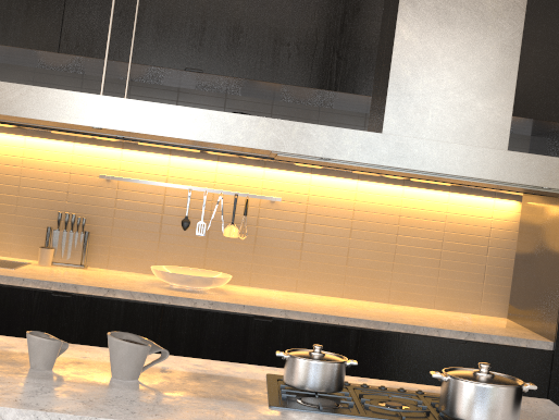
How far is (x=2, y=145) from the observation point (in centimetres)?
622

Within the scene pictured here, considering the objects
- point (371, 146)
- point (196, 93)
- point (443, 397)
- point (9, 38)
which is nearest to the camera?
point (371, 146)

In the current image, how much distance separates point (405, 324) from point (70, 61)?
7.93ft

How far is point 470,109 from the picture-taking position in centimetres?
282

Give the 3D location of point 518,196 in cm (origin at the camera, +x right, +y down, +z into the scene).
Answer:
(158, -9, 633)

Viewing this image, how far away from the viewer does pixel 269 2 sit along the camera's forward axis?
5.25m

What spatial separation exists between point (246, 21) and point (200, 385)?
2.70m

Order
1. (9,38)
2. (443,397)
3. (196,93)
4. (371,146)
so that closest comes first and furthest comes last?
(371,146) < (443,397) < (9,38) < (196,93)

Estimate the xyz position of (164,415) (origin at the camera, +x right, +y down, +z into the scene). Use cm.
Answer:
(-31, 55, 263)

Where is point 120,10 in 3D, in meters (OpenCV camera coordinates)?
(-0.86, -1.08, 5.22)

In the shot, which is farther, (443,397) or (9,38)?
(9,38)

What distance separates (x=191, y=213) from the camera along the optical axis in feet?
20.6

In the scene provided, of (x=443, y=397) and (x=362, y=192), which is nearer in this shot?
(x=443, y=397)

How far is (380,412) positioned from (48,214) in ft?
12.4

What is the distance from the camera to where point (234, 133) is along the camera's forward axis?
273cm

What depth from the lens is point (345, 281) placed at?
6312 millimetres

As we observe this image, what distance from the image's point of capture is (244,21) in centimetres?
525

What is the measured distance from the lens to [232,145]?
107 inches

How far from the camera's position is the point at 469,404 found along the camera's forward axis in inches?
114

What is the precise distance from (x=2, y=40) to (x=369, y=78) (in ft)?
6.49

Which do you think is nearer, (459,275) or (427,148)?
(427,148)

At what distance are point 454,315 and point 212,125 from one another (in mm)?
3779

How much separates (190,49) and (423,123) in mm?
2659
